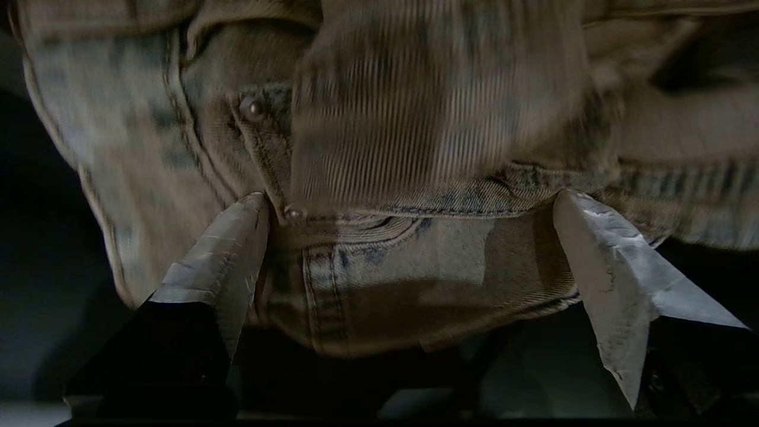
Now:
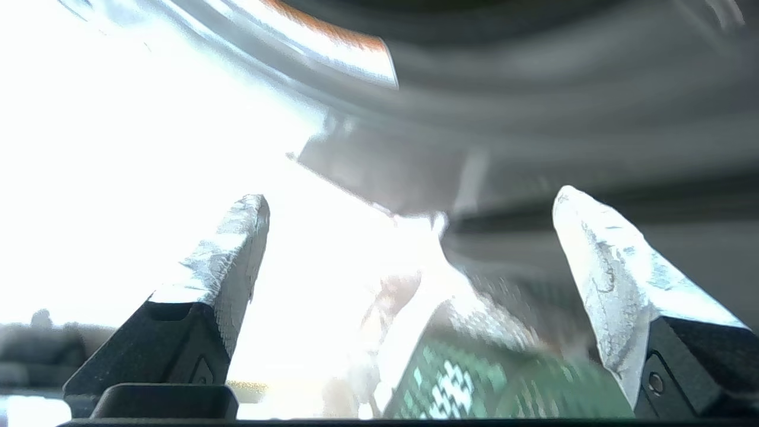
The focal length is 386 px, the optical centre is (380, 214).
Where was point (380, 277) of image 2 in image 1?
out of view
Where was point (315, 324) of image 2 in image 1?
out of view
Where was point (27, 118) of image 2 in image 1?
out of view
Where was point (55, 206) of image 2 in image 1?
out of view
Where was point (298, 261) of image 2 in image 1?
out of view
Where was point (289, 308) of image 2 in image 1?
out of view
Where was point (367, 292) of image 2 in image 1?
out of view
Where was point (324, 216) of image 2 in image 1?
out of view
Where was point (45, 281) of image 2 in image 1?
out of view
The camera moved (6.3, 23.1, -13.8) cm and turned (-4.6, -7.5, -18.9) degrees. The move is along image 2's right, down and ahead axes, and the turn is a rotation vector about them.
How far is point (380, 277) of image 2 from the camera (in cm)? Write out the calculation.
Same point in image 1: out of view, so can't triangulate
Estimated depth: about 67.5 cm
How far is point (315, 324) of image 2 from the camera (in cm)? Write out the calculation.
Same point in image 1: out of view, so can't triangulate
Estimated depth: about 63.7 cm
